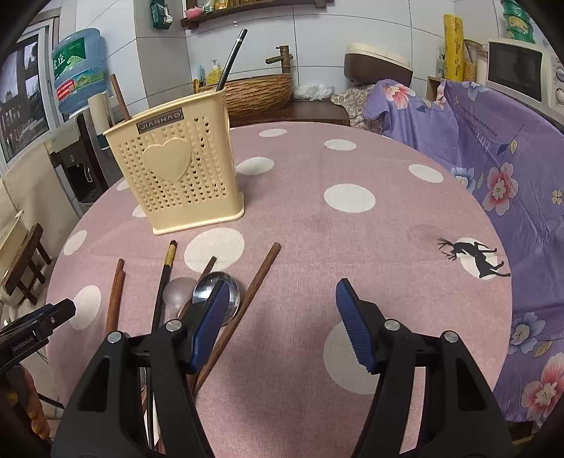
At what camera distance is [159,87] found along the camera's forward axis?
71.1cm

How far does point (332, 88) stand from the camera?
0.88 metres

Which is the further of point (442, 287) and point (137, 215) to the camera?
point (137, 215)

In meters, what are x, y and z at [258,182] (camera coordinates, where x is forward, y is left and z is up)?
(0.333, 0.038, 0.070)

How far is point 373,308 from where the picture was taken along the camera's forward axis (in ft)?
0.29

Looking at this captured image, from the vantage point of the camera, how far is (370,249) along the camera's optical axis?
21.3 centimetres

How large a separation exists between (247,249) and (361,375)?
0.544ft

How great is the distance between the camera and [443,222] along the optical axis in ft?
0.75

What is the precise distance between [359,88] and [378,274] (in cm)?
86.5

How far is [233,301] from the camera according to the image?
16.7 cm

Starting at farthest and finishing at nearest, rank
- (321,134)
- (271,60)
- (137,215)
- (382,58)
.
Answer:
1. (271,60)
2. (382,58)
3. (321,134)
4. (137,215)

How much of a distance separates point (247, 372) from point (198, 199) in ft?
0.63

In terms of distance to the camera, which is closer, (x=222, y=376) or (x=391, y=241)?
(x=222, y=376)

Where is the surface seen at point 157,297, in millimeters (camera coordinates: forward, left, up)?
(187, 129, -72)

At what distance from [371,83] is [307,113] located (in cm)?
33.4

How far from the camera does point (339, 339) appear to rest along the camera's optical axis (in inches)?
5.83

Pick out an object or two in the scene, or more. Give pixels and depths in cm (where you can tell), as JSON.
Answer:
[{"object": "dark handle", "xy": [232, 56], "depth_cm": 19.6}, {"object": "single brown chopstick", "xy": [260, 275], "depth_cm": 19.8}, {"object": "cream perforated utensil holder", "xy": [176, 166], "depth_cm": 20.5}, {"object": "shiny spoon", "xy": [234, 299]}, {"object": "matte spoon", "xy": [177, 291], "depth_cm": 19.0}, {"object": "microwave", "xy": [518, 67]}]

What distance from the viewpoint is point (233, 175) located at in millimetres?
237
